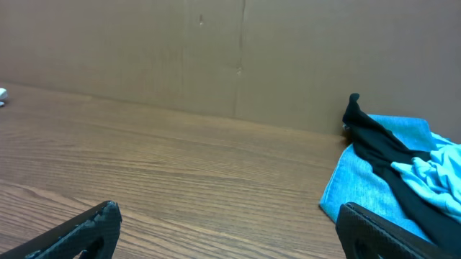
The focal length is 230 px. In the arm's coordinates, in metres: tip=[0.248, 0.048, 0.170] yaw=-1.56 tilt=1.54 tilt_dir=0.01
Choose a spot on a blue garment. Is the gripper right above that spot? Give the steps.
Blue garment: at (356, 185)
Spot straight below the gripper: below the image
Gap right in the image: about 0.239 m
Gap up in the image: about 0.250 m
Image right, in the arm's axes = (cos(yaw), sin(yaw)) = (cos(-1.56), sin(-1.56)) = (0.011, -1.000)
Image up, in the arm's axes = (-sin(yaw), cos(yaw)) = (1.000, 0.011)
Move = gap right * image right + gap up * image up = 0.239 * (0.011, -1.000) + 0.250 * (1.000, 0.011) = (0.253, -0.236) m
New position = tip + move = (0.248, 0.048) + (0.253, -0.236) = (0.501, -0.188) m
Length of the move = sqrt(0.253^2 + (-0.236)^2) = 0.346 m
Lined up (within 0.02 m)? 0.346 >= 0.02, so no
